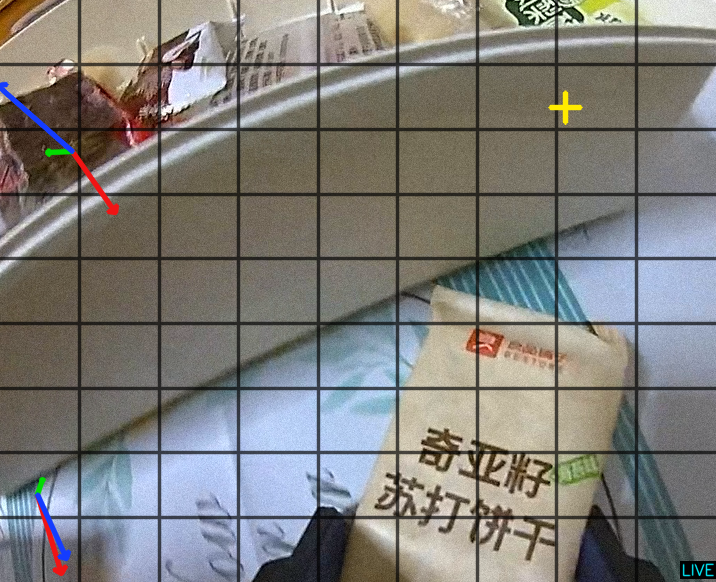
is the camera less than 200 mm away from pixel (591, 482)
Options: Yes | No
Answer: Yes
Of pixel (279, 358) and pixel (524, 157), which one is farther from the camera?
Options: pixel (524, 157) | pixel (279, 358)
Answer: pixel (279, 358)
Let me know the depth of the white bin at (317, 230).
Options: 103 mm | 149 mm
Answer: 103 mm
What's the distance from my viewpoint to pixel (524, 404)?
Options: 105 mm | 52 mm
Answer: 105 mm
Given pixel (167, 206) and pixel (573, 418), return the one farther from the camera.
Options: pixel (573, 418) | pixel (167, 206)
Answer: pixel (573, 418)
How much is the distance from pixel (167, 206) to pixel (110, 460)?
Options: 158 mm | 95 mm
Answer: 95 mm
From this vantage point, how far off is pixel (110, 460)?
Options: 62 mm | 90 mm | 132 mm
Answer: 132 mm
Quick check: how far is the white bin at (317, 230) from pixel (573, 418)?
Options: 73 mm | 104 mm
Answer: 73 mm
